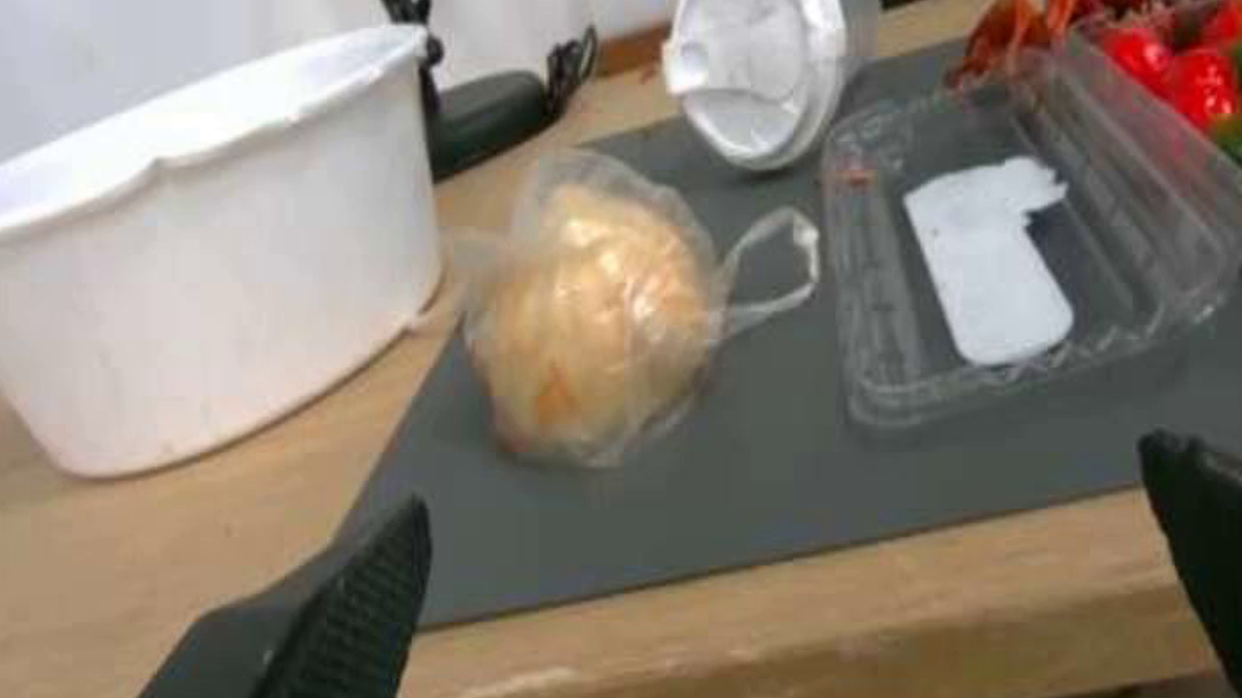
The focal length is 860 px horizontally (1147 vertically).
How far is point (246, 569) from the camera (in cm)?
29.1
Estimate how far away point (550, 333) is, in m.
0.274
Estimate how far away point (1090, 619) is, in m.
0.189
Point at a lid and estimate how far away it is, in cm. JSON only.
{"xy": [751, 53], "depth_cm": 41.2}
